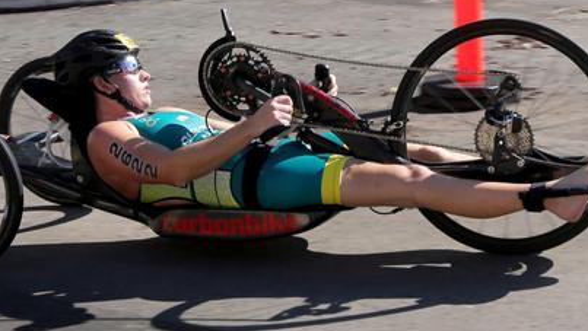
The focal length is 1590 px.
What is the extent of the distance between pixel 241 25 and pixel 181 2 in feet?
3.71

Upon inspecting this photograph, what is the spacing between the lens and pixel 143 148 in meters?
5.62

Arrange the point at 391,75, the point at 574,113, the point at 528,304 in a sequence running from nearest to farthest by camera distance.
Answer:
the point at 528,304, the point at 574,113, the point at 391,75

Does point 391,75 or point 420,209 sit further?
point 391,75

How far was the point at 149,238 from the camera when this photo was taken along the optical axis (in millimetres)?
6178

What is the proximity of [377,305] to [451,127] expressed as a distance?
211 centimetres

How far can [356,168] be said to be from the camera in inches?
215

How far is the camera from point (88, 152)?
581 centimetres

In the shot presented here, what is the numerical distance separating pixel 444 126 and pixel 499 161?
177cm

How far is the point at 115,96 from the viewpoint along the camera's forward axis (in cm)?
580

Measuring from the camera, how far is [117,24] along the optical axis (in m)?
11.1

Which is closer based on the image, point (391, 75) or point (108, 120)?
point (108, 120)

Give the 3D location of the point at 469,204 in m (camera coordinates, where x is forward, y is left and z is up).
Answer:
(5.34, -0.59, -0.13)

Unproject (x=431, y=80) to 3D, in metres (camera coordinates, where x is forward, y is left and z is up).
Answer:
(6.53, -0.56, 0.35)

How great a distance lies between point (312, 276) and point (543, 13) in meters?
5.93

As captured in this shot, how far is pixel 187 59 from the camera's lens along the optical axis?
31.9 feet

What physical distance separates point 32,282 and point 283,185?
98cm

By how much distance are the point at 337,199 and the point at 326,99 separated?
405mm

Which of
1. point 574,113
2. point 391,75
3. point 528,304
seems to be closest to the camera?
point 528,304

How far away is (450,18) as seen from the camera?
35.9 ft

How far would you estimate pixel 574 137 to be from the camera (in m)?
6.43

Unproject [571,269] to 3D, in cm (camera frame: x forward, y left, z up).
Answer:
(547, -95, -35)
